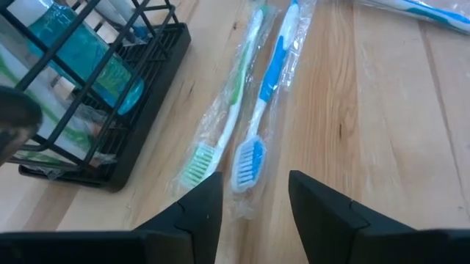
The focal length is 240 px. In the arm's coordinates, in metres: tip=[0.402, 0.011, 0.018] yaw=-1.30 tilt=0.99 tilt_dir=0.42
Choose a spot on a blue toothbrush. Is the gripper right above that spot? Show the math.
Blue toothbrush: at (250, 160)
Where the gripper would land: (265, 196)
Gap right in the picture ≈ -0.006 m
Gap up in the picture ≈ 0.018 m
Picture right, in the arm's axes = (cos(yaw), sin(yaw)) = (cos(-1.30), sin(-1.30)) = (0.267, -0.964)
Picture up, in the arm's axes = (-sin(yaw), cos(yaw)) = (0.964, 0.267)
Move = gap right · picture right + gap up · picture up = -0.006 · (0.267, -0.964) + 0.018 · (0.964, 0.267) = (0.016, 0.011) m
Target = tip + move = (0.402, 0.011) + (0.016, 0.011) = (0.418, 0.022) m
Length of the move = √(0.016² + 0.011²) = 0.019 m
Lined up (within 0.02 m)? 0.019 < 0.02, so yes
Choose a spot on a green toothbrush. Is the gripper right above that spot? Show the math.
Green toothbrush: at (232, 117)
Where the gripper would land: (265, 196)
Gap right in the picture ≈ -0.017 m
Gap up in the picture ≈ 0.051 m
Picture right, in the arm's axes = (cos(yaw), sin(yaw)) = (cos(-1.30), sin(-1.30)) = (0.267, -0.964)
Picture up, in the arm's axes = (-sin(yaw), cos(yaw)) = (0.964, 0.267)
Move = gap right · picture right + gap up · picture up = -0.017 · (0.267, -0.964) + 0.051 · (0.964, 0.267) = (0.045, 0.030) m
Target = tip + move = (0.402, 0.011) + (0.045, 0.030) = (0.447, 0.041) m
Length of the move = √(0.045² + 0.030²) = 0.054 m
Lined up (within 0.02 m)? 0.054 ≥ 0.02, so no
